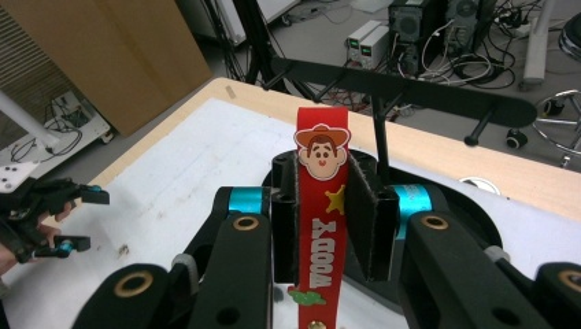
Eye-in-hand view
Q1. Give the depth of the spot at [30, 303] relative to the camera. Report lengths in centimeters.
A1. About 44 centimeters.

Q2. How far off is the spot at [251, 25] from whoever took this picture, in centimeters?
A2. About 137 centimeters.

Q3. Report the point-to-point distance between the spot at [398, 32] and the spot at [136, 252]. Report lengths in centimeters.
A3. About 143 centimeters.

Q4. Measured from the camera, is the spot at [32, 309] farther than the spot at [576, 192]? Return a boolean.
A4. True

